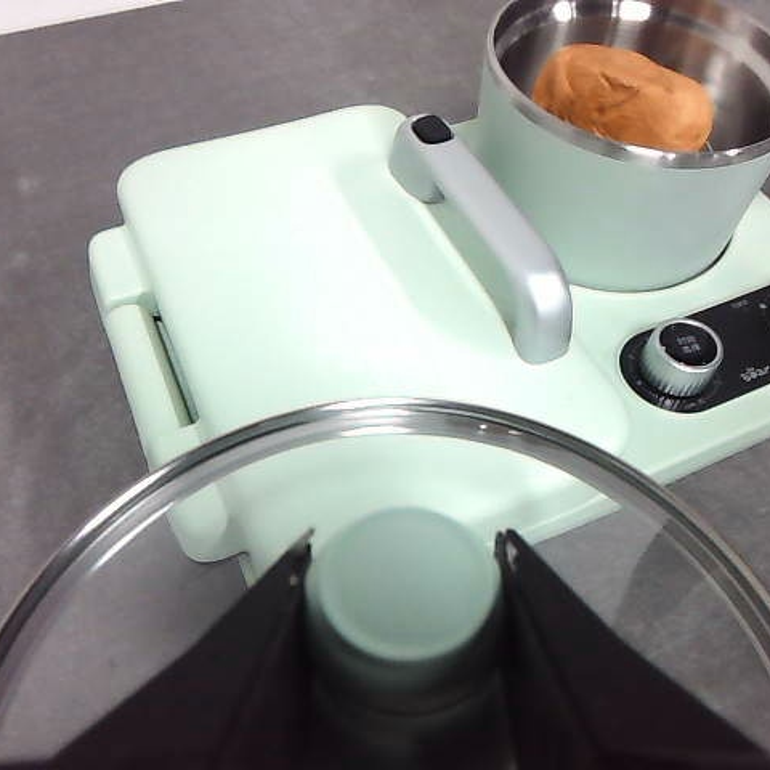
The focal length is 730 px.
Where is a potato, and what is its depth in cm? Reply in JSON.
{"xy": [621, 98], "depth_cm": 35.6}
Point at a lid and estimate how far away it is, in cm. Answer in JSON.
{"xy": [393, 610], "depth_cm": 10.4}
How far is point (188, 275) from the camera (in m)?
0.34
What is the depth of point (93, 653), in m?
0.16
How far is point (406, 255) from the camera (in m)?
0.35
